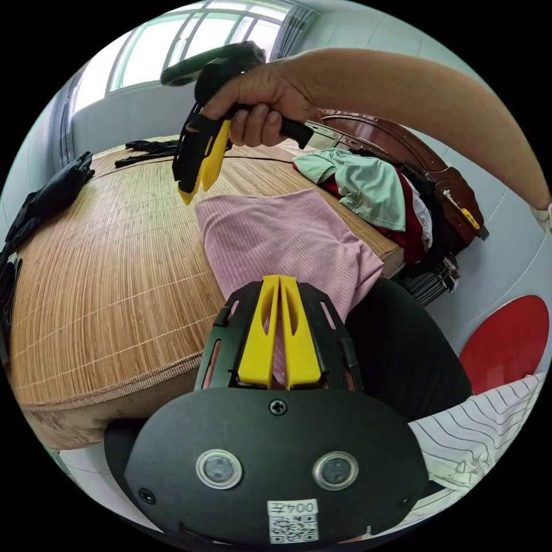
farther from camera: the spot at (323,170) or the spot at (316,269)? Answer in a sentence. The spot at (323,170) is the farther one.
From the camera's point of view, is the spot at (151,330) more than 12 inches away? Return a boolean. False
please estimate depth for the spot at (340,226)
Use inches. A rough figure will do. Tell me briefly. Somewhere near 13 inches.
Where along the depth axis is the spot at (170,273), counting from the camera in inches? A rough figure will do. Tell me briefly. Around 9 inches.
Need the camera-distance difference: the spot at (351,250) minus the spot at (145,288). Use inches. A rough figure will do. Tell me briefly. Around 3 inches deeper.
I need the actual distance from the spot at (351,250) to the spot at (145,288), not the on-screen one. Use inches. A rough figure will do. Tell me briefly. Somewhere around 14 inches.
